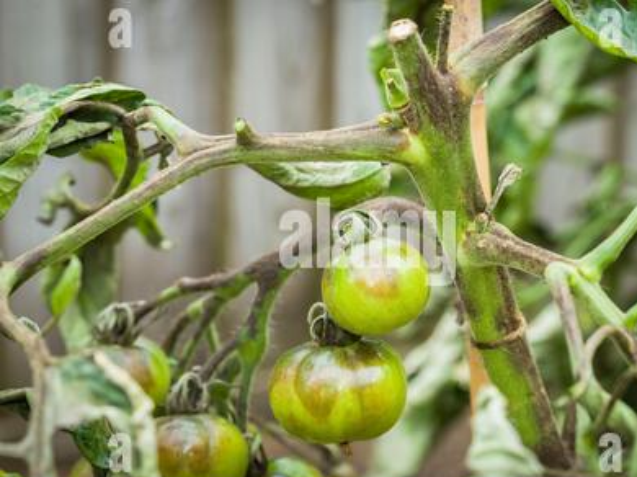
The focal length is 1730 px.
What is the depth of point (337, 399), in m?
0.64
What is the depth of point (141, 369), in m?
0.69
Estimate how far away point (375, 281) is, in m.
0.62
